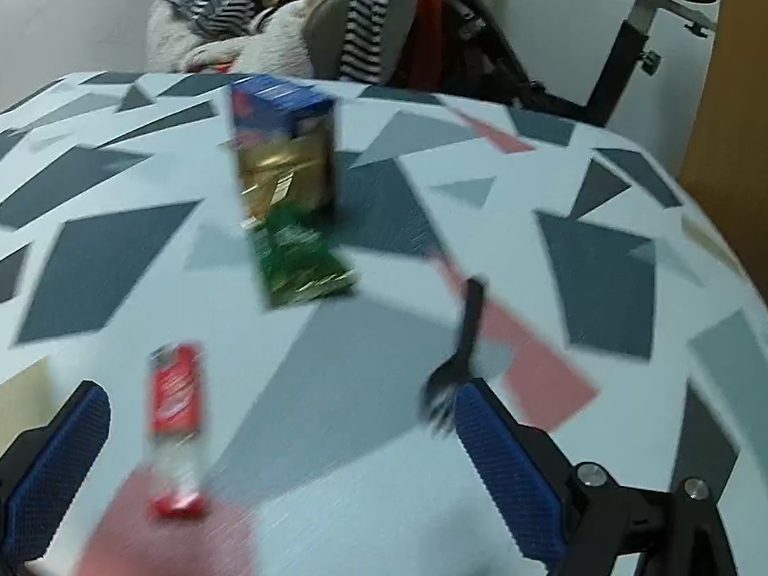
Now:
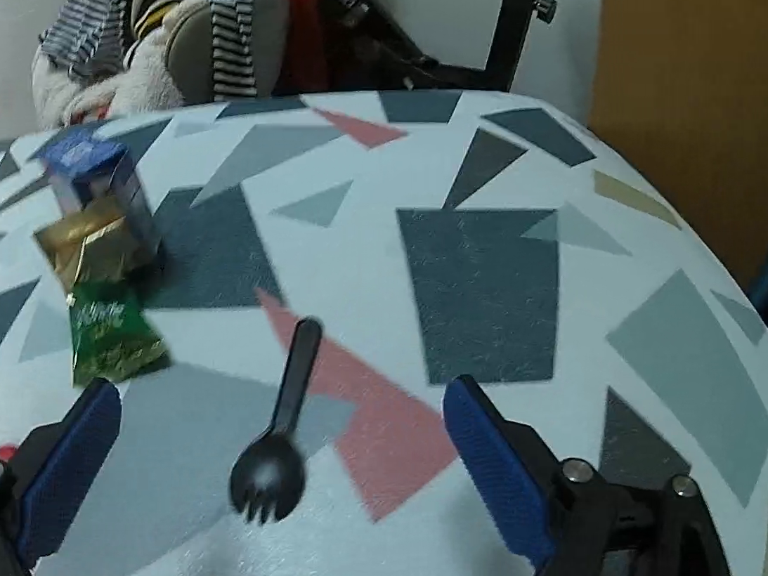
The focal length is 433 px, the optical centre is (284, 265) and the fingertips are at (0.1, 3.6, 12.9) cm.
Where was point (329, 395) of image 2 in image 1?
[495, 340]
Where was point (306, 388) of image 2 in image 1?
[476, 331]
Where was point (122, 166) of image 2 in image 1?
[330, 112]
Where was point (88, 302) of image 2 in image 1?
[282, 224]
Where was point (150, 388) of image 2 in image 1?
[338, 310]
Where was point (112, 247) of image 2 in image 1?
[314, 179]
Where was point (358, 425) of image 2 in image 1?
[519, 366]
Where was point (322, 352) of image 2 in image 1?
[487, 305]
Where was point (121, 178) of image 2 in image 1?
[327, 122]
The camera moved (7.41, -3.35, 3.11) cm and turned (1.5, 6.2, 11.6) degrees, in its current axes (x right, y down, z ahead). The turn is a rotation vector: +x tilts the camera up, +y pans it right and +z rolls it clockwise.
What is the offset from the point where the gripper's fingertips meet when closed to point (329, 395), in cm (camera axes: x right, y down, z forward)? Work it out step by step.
Match in image 1: (495, 340)
Lens distortion: too large to triangulate
Estimated depth ≈ 18.3 cm
Right of the camera ≈ 2.0 cm
Down from the camera ≈ 5.7 cm
From the fingertips = (right, down, depth) − fingertips = (2.0, 5.7, 18.3) − (0.1, 3.6, 12.9) = (1.9, 2.1, 5.4) cm
Is that point where the fingertips would close? no
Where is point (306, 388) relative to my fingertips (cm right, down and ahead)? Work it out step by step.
Match in image 1: (476, 331)
Lens distortion: too large to triangulate
Estimated depth ≈ 18.8 cm
Right of the camera ≈ 1.0 cm
Down from the camera ≈ 5.5 cm
From the fingertips = (right, down, depth) − fingertips = (1.0, 5.5, 18.8) − (0.1, 3.6, 12.9) = (0.9, 1.9, 5.9) cm
Is that point where the fingertips would close? no
